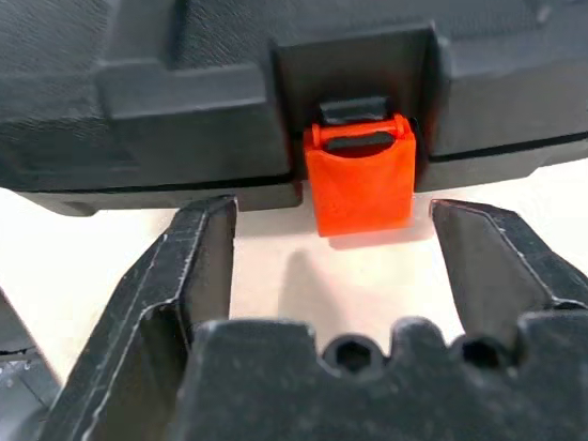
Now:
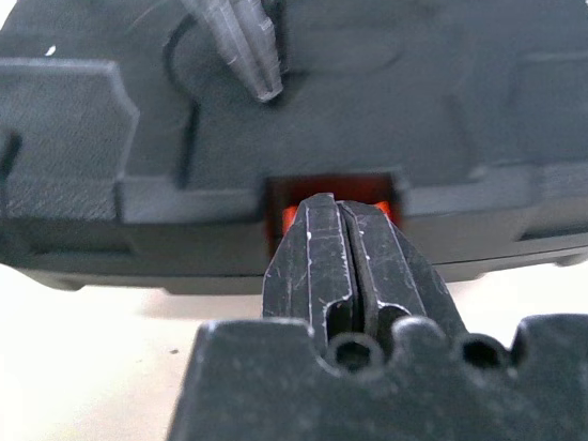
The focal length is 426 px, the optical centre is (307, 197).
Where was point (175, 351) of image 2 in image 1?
hidden
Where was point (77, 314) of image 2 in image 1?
[94, 244]
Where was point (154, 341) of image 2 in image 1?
hidden
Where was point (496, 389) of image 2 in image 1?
on the gripper
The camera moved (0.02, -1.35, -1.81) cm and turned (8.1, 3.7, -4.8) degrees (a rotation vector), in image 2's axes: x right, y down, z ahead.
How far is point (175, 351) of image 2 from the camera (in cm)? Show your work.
In image 1: hidden, so can't triangulate
Depth by eye ≈ 15.0 cm
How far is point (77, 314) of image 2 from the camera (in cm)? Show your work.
In image 1: (94, 244)
Lens distortion: small
Without the rotation = (94, 244) rotated by (-8.1, -3.7, 4.8) degrees = (47, 289)
Shift in x = 47 − 77 = -30 px
Pixels from centre = 47 − 307 = -260 px
Depth = (focal length × move right − pixels from centre × move ahead) ÷ shift = (426 × 0.02 − (-260) × (-1.81)) ÷ (-30) = (8.52 − 470.6) ÷ (-30) = -462.08 ÷ (-30) = 15.4 cm
